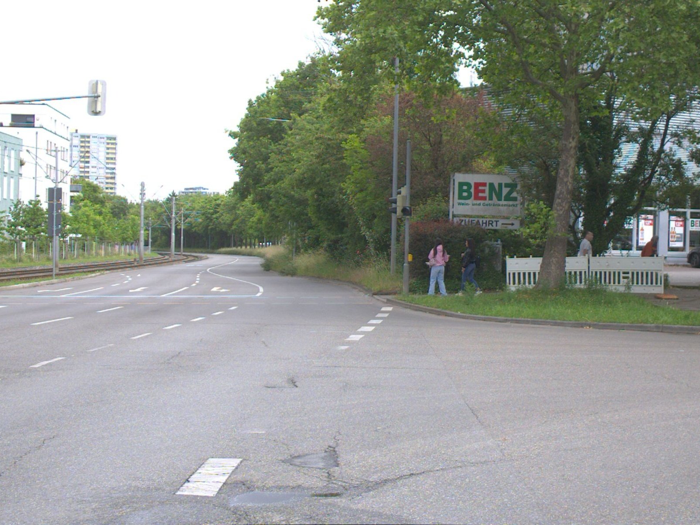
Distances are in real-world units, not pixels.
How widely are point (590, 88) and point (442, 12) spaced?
13.7 feet

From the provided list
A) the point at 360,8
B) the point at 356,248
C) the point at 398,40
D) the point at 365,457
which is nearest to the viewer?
the point at 365,457

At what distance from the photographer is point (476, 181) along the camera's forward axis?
45347 mm

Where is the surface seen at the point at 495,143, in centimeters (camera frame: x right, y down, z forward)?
(412, -337, 4269)

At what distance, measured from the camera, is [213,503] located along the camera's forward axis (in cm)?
862

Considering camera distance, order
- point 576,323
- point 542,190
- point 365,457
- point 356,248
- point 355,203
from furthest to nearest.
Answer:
point 356,248 → point 355,203 → point 542,190 → point 576,323 → point 365,457

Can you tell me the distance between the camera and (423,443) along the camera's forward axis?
37.6 feet

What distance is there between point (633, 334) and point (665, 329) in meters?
1.07

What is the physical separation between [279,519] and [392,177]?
46121 mm

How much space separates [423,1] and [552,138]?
34.8ft

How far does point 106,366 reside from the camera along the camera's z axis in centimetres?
1813

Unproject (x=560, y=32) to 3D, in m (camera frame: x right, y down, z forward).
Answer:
(5.76, -6.26, 41.00)

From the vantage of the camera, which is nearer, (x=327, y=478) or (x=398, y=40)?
(x=327, y=478)

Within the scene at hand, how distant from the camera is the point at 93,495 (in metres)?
8.84

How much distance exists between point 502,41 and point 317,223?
4162cm

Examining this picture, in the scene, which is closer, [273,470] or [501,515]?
[501,515]

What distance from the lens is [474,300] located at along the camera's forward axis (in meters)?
36.1

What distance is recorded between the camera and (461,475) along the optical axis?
389 inches

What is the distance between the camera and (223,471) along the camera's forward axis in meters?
9.85

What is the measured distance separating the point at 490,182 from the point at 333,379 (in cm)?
2907

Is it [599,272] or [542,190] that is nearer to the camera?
[599,272]

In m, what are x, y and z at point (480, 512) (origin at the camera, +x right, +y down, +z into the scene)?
(0.73, 1.40, 8.46)

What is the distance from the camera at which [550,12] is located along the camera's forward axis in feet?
126
